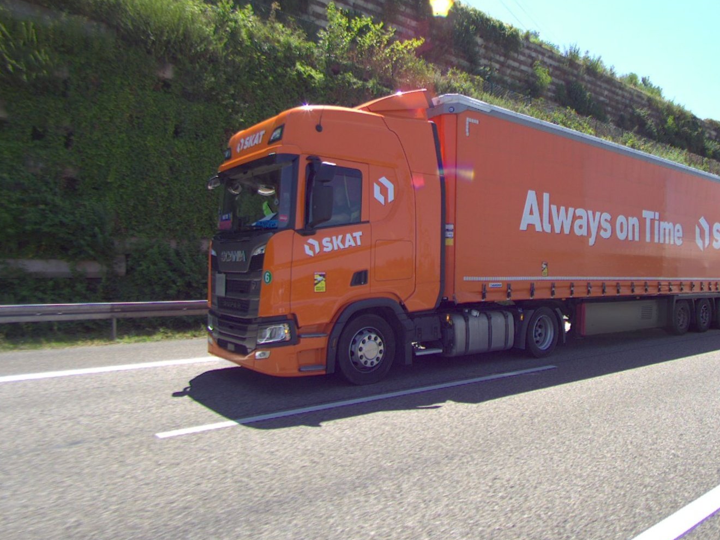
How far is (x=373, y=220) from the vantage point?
734cm

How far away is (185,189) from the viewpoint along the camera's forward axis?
15.9m

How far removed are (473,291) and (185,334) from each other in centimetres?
680

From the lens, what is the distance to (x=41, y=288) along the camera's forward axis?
13.7m

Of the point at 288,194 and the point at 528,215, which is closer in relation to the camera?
the point at 288,194

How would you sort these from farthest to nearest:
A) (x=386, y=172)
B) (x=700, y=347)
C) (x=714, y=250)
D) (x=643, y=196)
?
(x=714, y=250)
(x=643, y=196)
(x=700, y=347)
(x=386, y=172)

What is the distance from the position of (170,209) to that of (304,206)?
30.5 ft

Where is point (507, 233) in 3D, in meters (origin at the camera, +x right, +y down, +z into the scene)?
(2.39, -0.57, 8.58)

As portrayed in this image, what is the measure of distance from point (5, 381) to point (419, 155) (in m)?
6.10

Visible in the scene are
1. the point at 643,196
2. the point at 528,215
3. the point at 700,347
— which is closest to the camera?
the point at 528,215

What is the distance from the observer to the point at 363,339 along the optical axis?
702cm

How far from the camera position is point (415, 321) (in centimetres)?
800

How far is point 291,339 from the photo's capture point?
7121 millimetres

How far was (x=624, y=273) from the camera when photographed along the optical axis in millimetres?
10690

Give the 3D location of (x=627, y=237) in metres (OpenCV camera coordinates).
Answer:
(5.59, -0.65, 10.81)

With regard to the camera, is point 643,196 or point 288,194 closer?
point 288,194

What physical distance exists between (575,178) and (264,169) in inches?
220

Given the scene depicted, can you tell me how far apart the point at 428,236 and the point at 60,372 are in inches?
223

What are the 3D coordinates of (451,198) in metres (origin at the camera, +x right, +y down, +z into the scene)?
(1.37, -1.02, 7.94)

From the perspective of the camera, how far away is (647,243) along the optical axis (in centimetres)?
1125

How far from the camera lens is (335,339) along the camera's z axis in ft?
22.7

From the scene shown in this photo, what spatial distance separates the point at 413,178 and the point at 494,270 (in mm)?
2018

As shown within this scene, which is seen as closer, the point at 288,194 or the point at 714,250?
the point at 288,194
